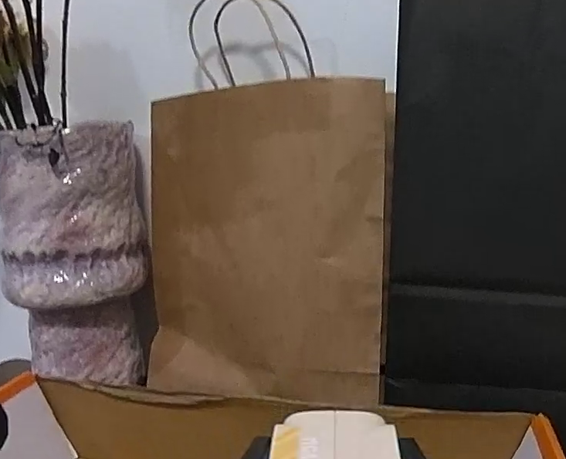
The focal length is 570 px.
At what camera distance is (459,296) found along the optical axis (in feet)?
1.143

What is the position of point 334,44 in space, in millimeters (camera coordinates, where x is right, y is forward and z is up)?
(41, 466, 157)

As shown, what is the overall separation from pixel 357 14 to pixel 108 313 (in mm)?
329

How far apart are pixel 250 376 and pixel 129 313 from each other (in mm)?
139

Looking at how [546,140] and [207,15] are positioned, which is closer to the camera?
[546,140]

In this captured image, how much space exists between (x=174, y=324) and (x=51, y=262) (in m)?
0.121

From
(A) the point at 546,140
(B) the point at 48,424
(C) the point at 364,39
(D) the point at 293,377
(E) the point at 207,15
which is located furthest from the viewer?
(E) the point at 207,15

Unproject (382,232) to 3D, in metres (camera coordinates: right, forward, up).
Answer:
(0.071, 0.411, -0.002)

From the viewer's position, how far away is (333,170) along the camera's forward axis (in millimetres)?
417

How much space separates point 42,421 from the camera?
0.349 metres

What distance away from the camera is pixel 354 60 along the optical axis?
1.520 feet

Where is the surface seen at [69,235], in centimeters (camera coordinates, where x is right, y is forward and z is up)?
(-17.0, 43.6, -0.1)

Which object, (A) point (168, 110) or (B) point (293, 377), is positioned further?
(A) point (168, 110)

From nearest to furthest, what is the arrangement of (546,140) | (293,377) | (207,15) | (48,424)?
1. (546,140)
2. (48,424)
3. (293,377)
4. (207,15)

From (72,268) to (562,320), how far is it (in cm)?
36.4

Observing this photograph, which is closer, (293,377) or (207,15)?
(293,377)

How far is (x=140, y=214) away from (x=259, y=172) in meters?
0.129

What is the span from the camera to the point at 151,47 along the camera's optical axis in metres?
0.520

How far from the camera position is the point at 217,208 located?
1.492 feet

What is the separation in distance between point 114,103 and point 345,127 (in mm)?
249

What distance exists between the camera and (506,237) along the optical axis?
1.106ft

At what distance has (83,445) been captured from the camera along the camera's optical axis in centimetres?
36.3

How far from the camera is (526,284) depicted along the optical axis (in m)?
0.335
